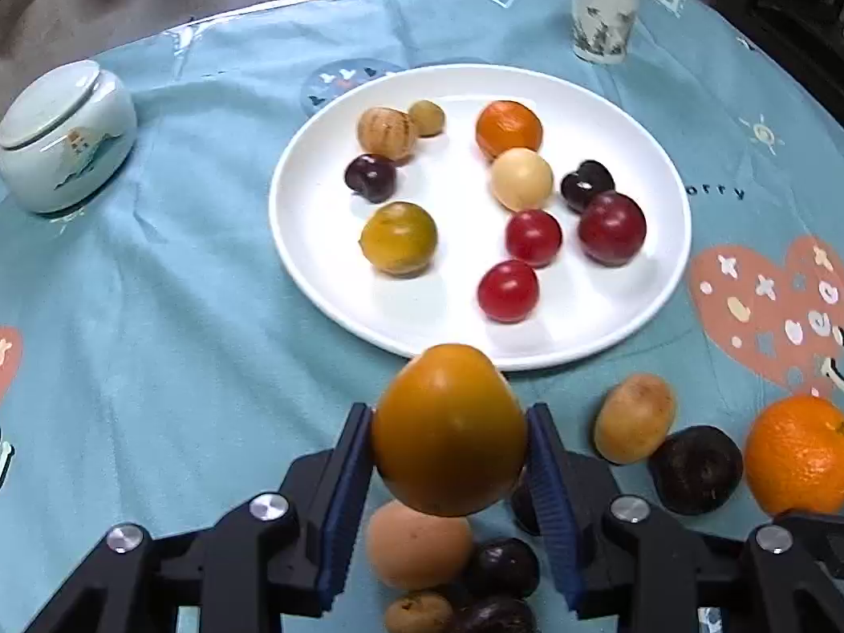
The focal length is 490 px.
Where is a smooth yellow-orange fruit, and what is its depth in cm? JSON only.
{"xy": [449, 431], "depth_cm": 10.2}
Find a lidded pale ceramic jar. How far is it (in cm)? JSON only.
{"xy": [66, 142], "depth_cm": 27.5}
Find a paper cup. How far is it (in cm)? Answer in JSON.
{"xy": [604, 15], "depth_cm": 38.0}
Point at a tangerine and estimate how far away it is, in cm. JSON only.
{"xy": [802, 455], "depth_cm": 11.2}
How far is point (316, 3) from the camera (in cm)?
47.9
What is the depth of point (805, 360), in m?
0.250
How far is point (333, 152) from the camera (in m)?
0.317
